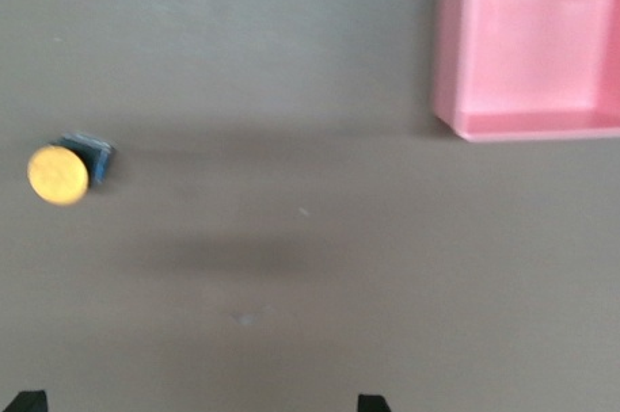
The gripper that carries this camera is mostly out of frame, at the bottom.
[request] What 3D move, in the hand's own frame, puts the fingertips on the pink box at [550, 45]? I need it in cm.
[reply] right 25.3; up 16.5; forward 26.1
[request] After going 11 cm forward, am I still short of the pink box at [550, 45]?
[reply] yes
